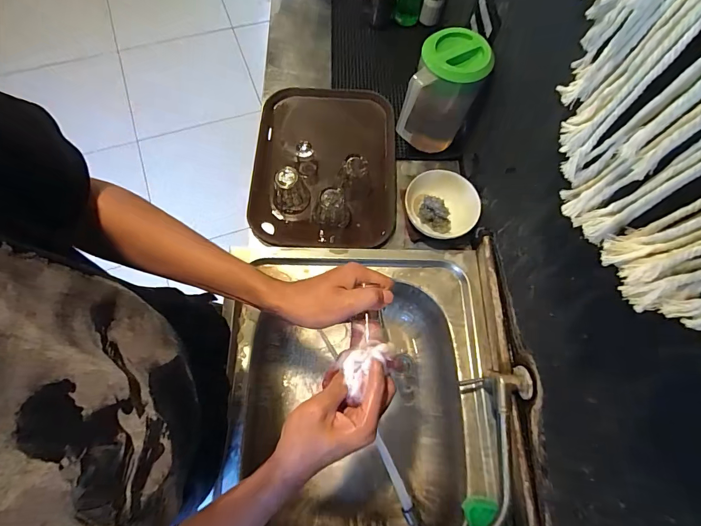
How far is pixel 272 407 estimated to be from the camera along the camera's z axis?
74.8 cm

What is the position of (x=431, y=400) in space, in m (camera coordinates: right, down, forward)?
(0.163, 0.276, 0.768)

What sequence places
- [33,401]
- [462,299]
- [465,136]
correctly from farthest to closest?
1. [465,136]
2. [462,299]
3. [33,401]

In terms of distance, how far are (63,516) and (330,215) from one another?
610 millimetres

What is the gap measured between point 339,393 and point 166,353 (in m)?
0.182

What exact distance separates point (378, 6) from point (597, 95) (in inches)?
32.98

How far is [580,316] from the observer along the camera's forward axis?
467 mm

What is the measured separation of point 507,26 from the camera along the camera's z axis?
67.6 centimetres

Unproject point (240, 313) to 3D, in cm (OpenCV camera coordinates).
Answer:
(-20.6, 9.3, 70.2)

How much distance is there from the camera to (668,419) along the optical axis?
13.98 inches

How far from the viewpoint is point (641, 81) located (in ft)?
0.943

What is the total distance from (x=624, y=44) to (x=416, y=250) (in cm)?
48.1

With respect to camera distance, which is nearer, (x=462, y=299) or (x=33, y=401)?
(x=33, y=401)

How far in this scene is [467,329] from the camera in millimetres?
718

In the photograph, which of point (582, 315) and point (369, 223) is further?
point (369, 223)

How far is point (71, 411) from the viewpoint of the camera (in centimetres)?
25.0

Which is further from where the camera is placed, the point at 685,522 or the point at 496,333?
the point at 496,333

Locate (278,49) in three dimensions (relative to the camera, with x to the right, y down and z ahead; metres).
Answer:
(-0.180, -0.534, 0.915)

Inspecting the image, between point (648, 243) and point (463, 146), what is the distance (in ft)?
2.038

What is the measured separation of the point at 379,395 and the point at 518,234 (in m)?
0.384

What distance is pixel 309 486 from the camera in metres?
0.716

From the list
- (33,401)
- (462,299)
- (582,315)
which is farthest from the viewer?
(462,299)

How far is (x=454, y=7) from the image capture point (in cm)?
94.7
